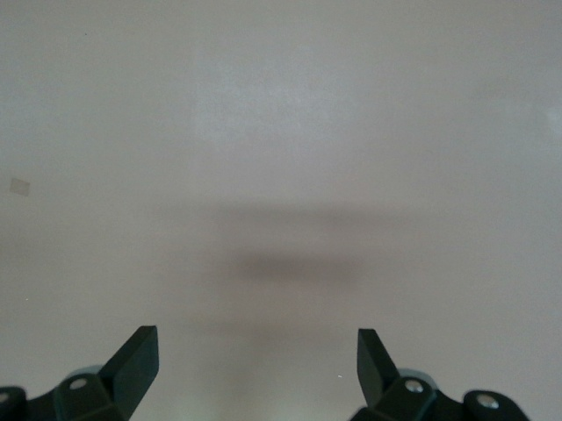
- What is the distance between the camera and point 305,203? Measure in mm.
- Somewhere near 546 mm.
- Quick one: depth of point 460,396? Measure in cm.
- It's 59.8 cm away.
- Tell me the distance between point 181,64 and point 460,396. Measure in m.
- Close to 0.730 m.
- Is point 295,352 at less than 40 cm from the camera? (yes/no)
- no
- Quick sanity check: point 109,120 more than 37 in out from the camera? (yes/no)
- no
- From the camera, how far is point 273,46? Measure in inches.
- Close to 19.9 in.
